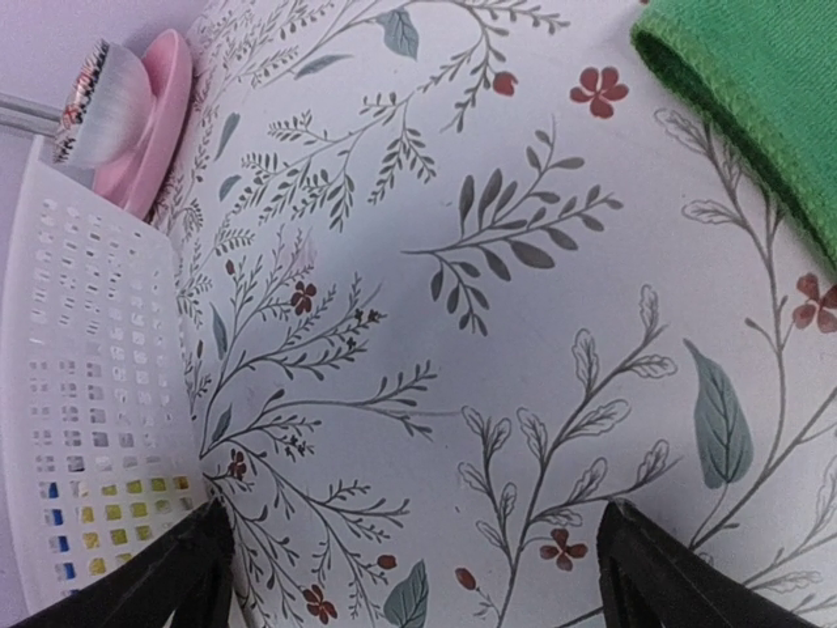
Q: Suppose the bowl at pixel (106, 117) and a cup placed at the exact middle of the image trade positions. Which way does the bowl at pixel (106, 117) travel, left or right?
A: Right.
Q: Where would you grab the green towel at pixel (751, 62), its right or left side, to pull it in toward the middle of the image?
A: Left.
